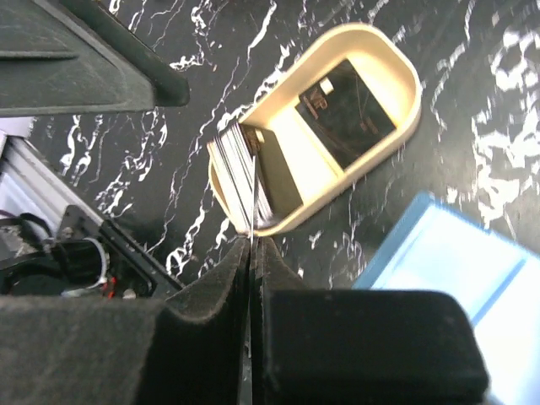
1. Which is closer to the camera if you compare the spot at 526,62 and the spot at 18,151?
The spot at 526,62.
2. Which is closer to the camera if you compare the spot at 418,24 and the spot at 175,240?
The spot at 418,24.
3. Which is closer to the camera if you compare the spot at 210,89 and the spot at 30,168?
The spot at 210,89.
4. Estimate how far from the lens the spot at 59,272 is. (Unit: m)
0.355 m.
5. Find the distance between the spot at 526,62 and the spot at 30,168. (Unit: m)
0.648 m.
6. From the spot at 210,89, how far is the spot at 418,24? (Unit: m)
0.213 m.
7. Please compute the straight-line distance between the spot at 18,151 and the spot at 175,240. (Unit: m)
0.381 m.
